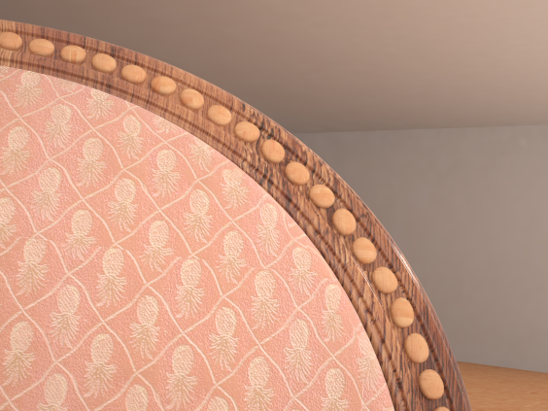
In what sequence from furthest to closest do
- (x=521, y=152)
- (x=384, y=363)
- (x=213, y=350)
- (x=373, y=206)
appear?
(x=373, y=206) > (x=521, y=152) > (x=384, y=363) > (x=213, y=350)

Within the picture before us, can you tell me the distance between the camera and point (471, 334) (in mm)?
14691

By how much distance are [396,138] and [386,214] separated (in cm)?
138

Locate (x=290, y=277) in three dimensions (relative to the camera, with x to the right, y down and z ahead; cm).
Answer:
(1, 2, 30)

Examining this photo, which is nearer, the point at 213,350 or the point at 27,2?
the point at 213,350

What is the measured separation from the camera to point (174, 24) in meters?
10.7

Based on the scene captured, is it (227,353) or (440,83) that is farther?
(440,83)

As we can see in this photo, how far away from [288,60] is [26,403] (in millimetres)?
11837

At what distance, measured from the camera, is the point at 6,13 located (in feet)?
35.3

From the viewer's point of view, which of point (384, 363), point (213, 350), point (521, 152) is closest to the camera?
point (213, 350)

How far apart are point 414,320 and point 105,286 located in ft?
0.37

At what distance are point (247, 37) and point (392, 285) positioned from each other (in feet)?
35.8

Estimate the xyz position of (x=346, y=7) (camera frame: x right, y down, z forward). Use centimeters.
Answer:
(77, -214, 962)

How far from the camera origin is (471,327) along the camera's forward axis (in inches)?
579

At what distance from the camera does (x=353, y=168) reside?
1634 centimetres

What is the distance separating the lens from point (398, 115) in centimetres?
1473

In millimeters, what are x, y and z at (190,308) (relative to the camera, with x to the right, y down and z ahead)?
(-27, 34, 281)

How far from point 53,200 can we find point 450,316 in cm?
1509

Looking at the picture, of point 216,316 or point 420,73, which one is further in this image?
point 420,73

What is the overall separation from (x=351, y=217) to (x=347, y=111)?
14570mm

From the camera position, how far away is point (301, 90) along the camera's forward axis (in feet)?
44.5

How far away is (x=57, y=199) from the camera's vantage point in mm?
286

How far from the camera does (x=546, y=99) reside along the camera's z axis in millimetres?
12917
